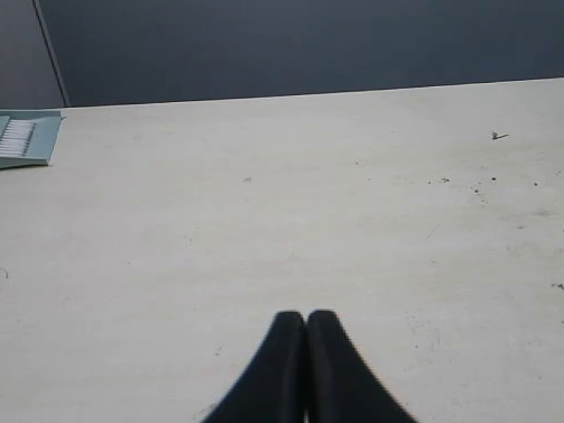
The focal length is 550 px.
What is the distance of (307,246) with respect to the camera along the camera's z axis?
0.43 m

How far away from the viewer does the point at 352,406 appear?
7.9cm

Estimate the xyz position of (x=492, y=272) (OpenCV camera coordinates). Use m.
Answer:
(0.151, 0.043, 0.394)

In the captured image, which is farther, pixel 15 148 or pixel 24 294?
pixel 15 148

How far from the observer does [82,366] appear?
34.7 centimetres

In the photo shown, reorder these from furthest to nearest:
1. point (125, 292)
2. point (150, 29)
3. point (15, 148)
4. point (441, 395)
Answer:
1. point (150, 29)
2. point (15, 148)
3. point (125, 292)
4. point (441, 395)

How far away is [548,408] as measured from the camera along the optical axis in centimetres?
30.0

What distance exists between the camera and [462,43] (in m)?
0.89

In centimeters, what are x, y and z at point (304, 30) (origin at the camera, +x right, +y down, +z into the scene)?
(3.6, -28.5, 87.3)

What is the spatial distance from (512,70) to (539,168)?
481 millimetres

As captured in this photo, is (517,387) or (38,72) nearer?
(517,387)

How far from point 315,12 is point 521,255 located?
1.905 ft

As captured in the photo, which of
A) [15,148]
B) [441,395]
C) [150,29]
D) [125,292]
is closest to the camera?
[441,395]

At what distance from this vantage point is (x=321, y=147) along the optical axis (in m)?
0.57

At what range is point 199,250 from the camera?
436 mm

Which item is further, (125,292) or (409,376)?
(125,292)

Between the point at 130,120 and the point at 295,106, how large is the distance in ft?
0.63

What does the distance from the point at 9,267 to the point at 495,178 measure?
411 mm

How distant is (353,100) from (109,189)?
0.30 m

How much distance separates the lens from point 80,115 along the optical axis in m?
0.67

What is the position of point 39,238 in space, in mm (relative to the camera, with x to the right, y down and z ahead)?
(-198, 22, 462)

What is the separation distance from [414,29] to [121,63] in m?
0.47

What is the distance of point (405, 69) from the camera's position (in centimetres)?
90.9
